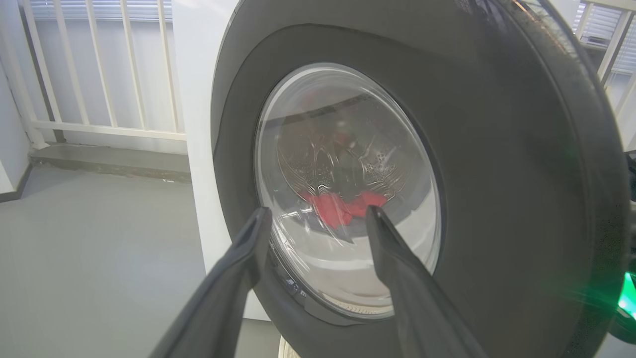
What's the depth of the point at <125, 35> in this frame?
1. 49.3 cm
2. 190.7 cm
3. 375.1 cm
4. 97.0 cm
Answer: 4.
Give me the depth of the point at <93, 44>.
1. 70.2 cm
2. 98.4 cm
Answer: 2.
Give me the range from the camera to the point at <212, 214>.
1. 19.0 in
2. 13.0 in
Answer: 1.
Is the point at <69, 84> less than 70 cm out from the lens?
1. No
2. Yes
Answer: 1.
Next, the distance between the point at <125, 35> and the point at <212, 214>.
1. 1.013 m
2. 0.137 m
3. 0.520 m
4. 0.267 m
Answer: 1.
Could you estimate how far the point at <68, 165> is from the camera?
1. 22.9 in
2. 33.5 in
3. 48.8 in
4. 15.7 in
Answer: 3.
